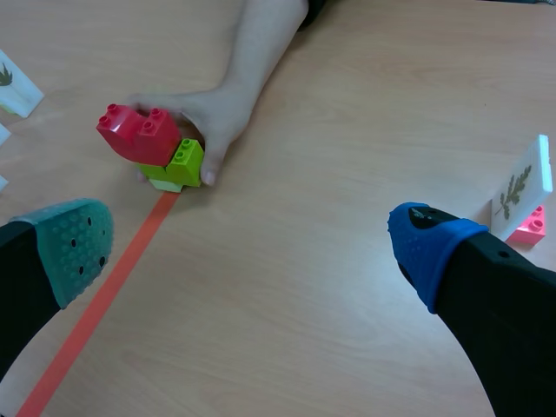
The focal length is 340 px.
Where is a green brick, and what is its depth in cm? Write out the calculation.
Pixel: (184, 168)
Endpoints: (182, 184), (186, 139)
Size in pixels = √((186 − 182)² + (184 − 139)²) = 45 px
Physical size ≈ 4.8 cm
Depth = focal length × physical size / size in pixels = 340 × 4.8 / 45 = 36.3 cm
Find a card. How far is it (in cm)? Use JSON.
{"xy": [527, 184], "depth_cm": 25.2}
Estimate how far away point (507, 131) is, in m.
0.374
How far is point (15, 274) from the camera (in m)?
0.078
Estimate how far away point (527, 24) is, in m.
0.460
